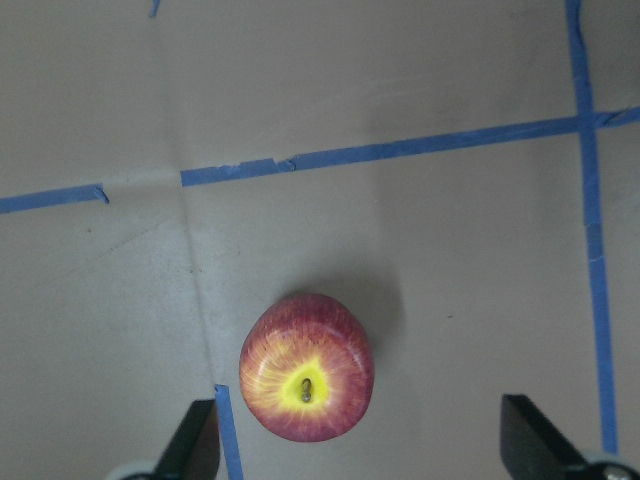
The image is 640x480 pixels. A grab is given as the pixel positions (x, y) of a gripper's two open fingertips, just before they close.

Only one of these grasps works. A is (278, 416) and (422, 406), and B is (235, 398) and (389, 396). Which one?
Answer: B

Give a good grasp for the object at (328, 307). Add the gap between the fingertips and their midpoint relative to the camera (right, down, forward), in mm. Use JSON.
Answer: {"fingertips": [[232, 346], [385, 375]], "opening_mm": 90, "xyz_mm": [-8, 70, 268]}

